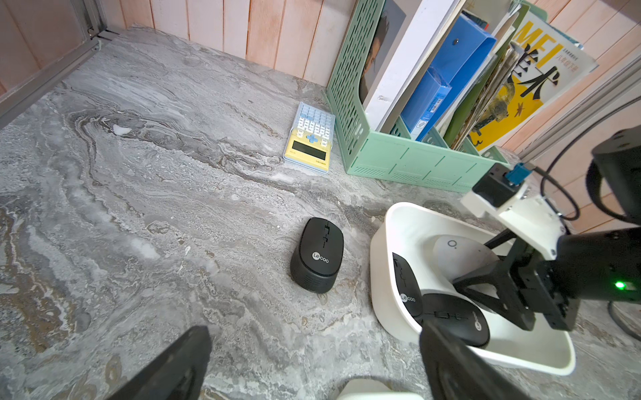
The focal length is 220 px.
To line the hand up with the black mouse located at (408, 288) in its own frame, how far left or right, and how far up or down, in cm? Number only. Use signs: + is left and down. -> [-11.2, 11.6]
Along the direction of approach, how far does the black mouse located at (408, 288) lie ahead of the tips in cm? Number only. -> 13.4
